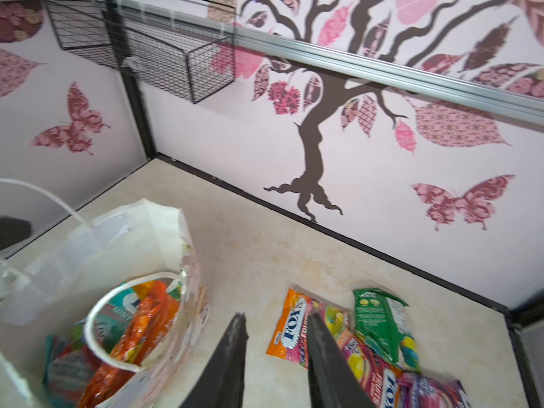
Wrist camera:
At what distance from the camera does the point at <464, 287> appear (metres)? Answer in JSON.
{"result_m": 0.633}
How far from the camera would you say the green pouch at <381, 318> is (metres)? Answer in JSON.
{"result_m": 0.492}
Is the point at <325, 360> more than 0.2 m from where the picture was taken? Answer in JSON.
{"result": false}
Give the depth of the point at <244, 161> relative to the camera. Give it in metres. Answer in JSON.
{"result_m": 0.716}
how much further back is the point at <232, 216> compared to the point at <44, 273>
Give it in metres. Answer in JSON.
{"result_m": 0.404}
